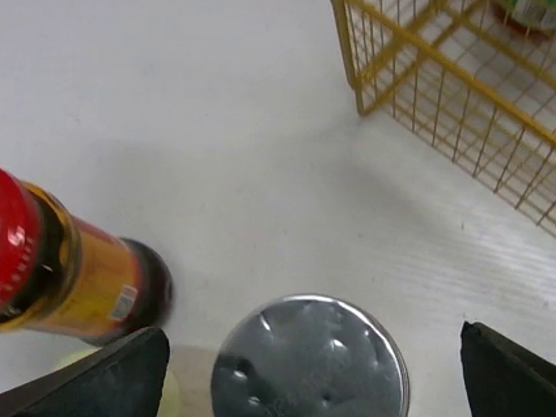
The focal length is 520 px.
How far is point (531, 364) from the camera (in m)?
0.109
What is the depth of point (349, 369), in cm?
15.8
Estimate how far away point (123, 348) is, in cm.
12.3
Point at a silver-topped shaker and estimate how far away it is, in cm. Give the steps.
Location: (309, 395)
Opposite edges: (211, 394), (410, 394)
Size in the image = 410 - 211 = 199 px
Actual size: about 6.3 cm
Depth = focal length * actual size / size in the image = 520 * 6.3 / 199 = 16.5 cm
